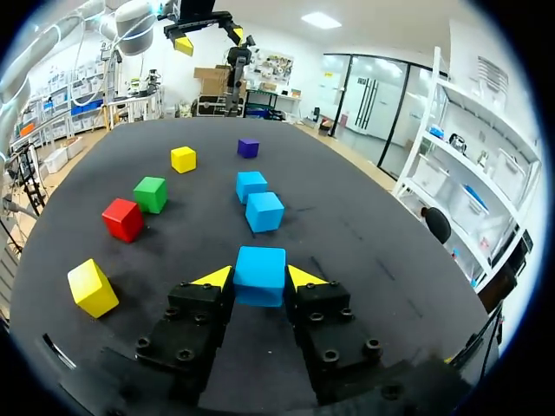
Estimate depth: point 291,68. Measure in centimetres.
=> 369 centimetres
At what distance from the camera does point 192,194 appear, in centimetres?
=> 22 centimetres
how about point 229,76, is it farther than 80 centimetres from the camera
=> yes
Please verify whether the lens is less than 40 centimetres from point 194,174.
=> yes
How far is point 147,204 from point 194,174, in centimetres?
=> 10 centimetres
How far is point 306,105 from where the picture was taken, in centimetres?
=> 441 centimetres
